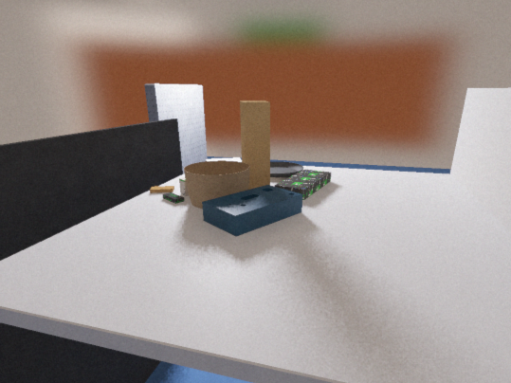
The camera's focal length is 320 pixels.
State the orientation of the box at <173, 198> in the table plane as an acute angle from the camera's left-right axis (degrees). ~46°.
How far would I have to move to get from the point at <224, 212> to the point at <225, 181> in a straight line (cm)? ~13 centimeters.
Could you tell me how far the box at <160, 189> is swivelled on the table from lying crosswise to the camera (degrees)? ~7°.
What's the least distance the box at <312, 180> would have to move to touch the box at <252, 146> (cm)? ~2 centimeters.
